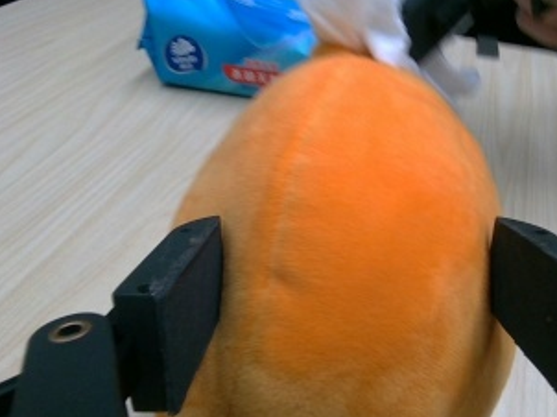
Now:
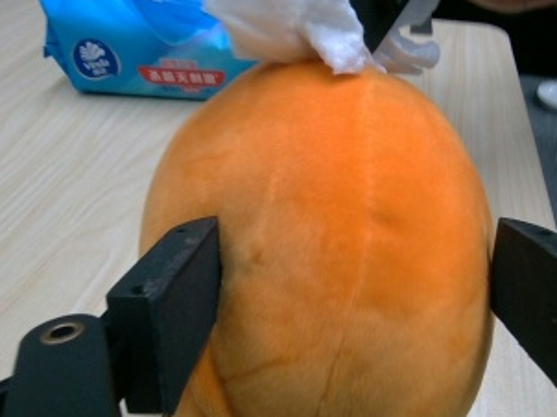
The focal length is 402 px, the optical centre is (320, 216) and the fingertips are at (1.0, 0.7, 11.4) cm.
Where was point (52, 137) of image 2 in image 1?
[138, 123]
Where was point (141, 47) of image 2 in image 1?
[229, 46]
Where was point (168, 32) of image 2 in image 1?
[257, 35]
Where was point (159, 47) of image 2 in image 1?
[246, 47]
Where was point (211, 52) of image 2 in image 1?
[294, 56]
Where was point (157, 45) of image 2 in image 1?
[244, 46]
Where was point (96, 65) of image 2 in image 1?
[184, 60]
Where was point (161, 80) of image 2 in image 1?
[242, 78]
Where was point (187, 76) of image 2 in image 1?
[266, 77]
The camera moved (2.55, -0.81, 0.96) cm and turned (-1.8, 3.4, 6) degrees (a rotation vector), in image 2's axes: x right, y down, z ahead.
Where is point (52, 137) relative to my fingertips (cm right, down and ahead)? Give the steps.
In image 1: (138, 123)
Lens distortion: small
Without the rotation = (138, 123) rotated by (1.8, -3.4, -6) degrees = (97, 128)
Parallax in x = 97 − 52 = 45 px
Pixels from centre = 97 − 320 = -223 px
Depth = (focal length × move right − pixels from centre × move ahead) ÷ parallax = (402 × 2.55 − (-223) × 0.96) ÷ 45 = (1025.1 − (-214.08)) ÷ 45 = 1239.18 ÷ 45 = 27.5 cm
Right of the camera ≈ -18.5 cm
Down from the camera ≈ -5.5 cm
Offset = (right, down, depth) − fingertips = (-18.5, -5.5, 27.5) − (1.0, 0.7, 11.4) = (-19.5, -6.2, 16.1) cm
Between the fingers? no
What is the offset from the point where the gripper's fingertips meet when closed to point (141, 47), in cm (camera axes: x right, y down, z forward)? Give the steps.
In image 1: (229, 46)
Lens distortion: small
Without the rotation = (229, 46) rotated by (1.8, -3.4, -6) degrees = (184, 40)
Parallax in x = 184 − 141 = 43 px
Pixels from centre = 184 − 320 = -136 px
Depth = (focal length × move right − pixels from centre × move ahead) ÷ parallax = (402 × 2.55 − (-136) × 0.96) ÷ 43 = (1025.1 − (-130.56)) ÷ 43 = 1155.66 ÷ 43 = 26.9 cm
Right of the camera ≈ -12.2 cm
Down from the camera ≈ -11.5 cm
Offset = (right, down, depth) − fingertips = (-12.2, -11.5, 26.9) − (1.0, 0.7, 11.4) = (-13.2, -12.2, 15.5) cm
Between the fingers? no
